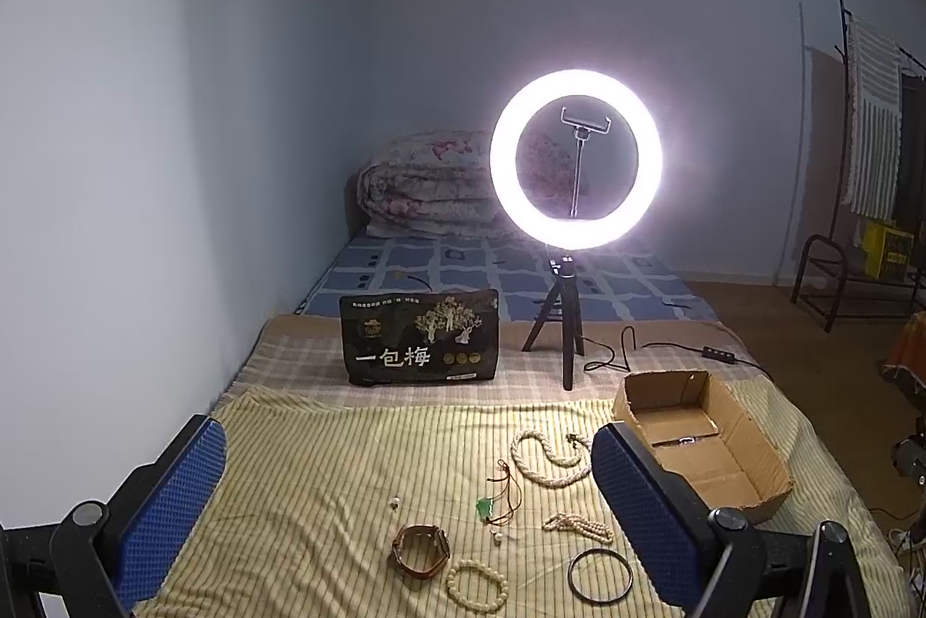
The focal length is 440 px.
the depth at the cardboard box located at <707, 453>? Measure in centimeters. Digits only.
46.9
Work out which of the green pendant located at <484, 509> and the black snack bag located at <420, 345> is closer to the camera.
green pendant
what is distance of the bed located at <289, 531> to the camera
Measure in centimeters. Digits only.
42.3
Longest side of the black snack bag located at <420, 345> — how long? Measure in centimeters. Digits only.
23.9
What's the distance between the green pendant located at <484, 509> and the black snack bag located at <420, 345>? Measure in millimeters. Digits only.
280
